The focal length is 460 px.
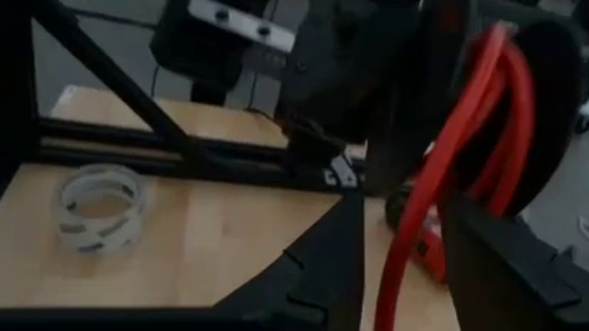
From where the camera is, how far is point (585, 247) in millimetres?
1995

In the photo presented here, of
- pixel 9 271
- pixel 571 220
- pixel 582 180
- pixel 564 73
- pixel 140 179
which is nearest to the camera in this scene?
pixel 564 73

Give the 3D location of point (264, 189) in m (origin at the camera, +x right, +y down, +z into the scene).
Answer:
(-0.041, 0.033, 0.687)

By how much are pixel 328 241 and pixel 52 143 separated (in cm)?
65.6

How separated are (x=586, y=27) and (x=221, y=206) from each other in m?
1.587

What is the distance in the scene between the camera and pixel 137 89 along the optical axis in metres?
0.582

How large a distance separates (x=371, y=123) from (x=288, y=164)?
506mm

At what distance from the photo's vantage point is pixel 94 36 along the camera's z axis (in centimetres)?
234.8

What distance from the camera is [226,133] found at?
29.82 inches

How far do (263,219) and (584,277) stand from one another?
0.590 metres

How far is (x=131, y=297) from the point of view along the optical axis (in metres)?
0.521

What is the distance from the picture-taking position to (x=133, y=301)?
51.7cm

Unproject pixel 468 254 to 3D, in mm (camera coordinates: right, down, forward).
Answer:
(32, 16, 82)

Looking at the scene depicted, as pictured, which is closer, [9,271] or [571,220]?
[9,271]

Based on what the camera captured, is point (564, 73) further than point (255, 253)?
No

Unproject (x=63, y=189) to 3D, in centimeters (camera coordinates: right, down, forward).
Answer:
(-25.2, 2.5, 55.3)

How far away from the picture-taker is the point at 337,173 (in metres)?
0.709

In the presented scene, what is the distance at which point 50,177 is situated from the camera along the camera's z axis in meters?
0.618

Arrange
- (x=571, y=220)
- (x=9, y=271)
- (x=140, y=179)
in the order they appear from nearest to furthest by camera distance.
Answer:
(x=9, y=271), (x=140, y=179), (x=571, y=220)

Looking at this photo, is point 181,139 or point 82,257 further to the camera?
point 181,139

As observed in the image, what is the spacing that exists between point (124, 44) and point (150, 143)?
188.6 centimetres

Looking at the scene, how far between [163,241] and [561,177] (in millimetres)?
2474

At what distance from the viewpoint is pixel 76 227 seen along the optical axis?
529 mm
